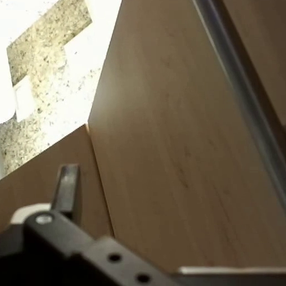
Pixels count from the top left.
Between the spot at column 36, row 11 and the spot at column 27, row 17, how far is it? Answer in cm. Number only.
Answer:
3.5
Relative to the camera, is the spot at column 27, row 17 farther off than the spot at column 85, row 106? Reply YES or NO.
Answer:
YES
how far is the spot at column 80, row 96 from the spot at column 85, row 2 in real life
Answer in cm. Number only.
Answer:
25.0
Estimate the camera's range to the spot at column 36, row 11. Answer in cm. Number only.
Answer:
114.2
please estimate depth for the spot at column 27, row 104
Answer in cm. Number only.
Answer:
112.9
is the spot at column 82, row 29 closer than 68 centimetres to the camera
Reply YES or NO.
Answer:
NO
